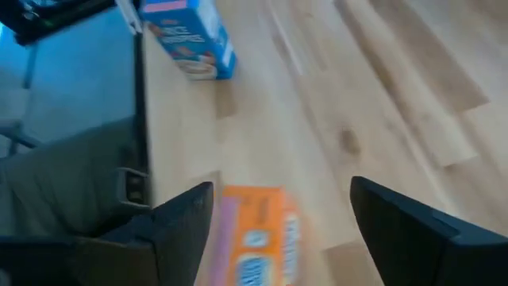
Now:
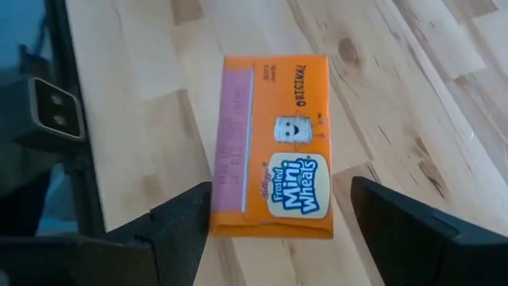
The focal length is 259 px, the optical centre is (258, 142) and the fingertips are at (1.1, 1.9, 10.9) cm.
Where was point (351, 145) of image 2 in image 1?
[344, 225]
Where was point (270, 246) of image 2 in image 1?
out of view
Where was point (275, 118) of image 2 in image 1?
[246, 230]
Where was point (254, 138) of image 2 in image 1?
[231, 242]
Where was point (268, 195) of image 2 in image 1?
[237, 278]
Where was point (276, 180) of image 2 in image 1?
[242, 269]
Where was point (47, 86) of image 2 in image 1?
[131, 174]
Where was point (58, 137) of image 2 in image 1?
[133, 208]
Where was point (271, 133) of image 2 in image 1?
[243, 240]
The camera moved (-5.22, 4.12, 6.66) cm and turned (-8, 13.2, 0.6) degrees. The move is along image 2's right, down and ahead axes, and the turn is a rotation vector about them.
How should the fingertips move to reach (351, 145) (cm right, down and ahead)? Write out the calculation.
Same point in image 1: (344, 225)
Lens distortion: small
Corrected for the turn = (344, 225) rotated by (8, -13.2, -0.6) degrees = (280, 183)
Parallax in x = 280 - 351 = -71 px
Pixels from centre = 280 - 258 = 22 px
Depth = (focal length · move right - pixels from centre · move ahead) / parallax = (259 · (-5.22) - 22 · 6.66) / (-71) = (-1351.98 - 146.52) / (-71) = -1498.5 / (-71) = 21.1 cm
Right of the camera = (x - centre x) · depth / focal length = (351 - 258) · 21.1 / 259 = 7.6 cm
Down from the camera = (y - centre y) · depth / focal length = (145 - 142) · 21.1 / 259 = 0.2 cm
From the fingertips = (right, down, depth) - fingertips = (7.6, 0.2, 21.1) - (1.1, 1.9, 10.9) = (6.5, -1.7, 10.2) cm
Is that point where the fingertips would close? no
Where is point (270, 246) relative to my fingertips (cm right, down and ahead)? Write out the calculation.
Same point in image 1: out of view, so can't triangulate
Depth by eye ≈ 20.0 cm
Right of the camera = (x - centre x) · depth / focal length = (270 - 258) · 20.0 / 259 = 0.9 cm
Down from the camera = (y - centre y) · depth / focal length = (246 - 142) · 20.0 / 259 = 8.0 cm
From the fingertips = (right, down, depth) - fingertips = (0.9, 8.0, 20.0) - (1.1, 1.9, 10.9) = (-0.2, 6.1, 9.1) cm
Is that point where the fingertips would close? no
